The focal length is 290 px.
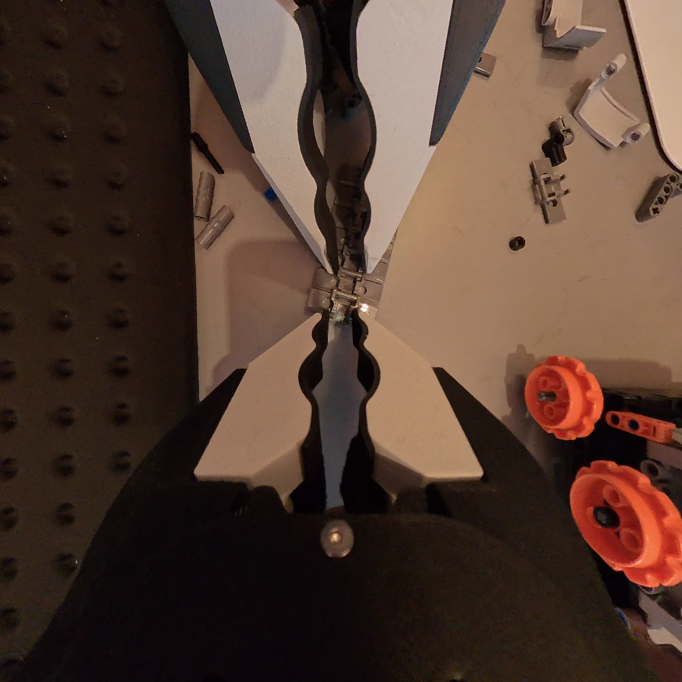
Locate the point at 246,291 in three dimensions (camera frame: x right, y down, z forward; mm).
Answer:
(-51, -27, 156)

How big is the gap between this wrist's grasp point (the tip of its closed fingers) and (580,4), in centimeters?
23.9

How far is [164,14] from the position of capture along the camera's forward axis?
143 mm

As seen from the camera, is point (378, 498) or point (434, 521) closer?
point (434, 521)

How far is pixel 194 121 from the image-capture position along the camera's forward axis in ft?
0.511

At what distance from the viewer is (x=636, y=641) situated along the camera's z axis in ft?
0.405

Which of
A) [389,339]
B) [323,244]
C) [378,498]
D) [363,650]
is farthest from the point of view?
[378,498]

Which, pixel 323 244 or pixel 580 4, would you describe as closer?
pixel 323 244

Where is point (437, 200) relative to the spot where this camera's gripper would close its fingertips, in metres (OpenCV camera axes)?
(0.056, -0.067, 0.014)

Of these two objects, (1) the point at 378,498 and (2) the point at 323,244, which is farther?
(1) the point at 378,498

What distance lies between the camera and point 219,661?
3.8 centimetres

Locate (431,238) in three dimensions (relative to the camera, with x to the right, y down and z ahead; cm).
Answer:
(5.2, -5.9, 16.6)

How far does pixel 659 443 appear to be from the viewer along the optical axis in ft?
0.385

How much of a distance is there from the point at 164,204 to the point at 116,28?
8.3 cm

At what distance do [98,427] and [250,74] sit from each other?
0.152 metres

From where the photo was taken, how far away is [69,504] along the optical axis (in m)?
0.126

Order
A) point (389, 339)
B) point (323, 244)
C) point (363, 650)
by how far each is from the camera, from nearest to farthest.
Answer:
point (363, 650) → point (389, 339) → point (323, 244)

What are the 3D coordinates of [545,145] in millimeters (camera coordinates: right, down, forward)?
(121, -116, 170)

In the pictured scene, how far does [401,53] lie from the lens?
0.264ft

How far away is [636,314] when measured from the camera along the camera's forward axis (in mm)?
174

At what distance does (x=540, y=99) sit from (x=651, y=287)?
0.436 ft

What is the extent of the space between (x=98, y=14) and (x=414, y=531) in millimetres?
239

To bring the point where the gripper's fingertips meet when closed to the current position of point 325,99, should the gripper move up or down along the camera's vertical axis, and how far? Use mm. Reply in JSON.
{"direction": "up", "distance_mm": 120}

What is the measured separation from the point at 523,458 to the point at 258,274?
141 millimetres

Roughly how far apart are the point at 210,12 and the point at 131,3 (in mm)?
108

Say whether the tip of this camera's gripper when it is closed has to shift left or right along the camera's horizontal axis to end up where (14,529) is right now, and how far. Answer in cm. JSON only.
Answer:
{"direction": "left", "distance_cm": 14.2}

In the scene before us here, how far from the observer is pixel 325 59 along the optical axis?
145 mm
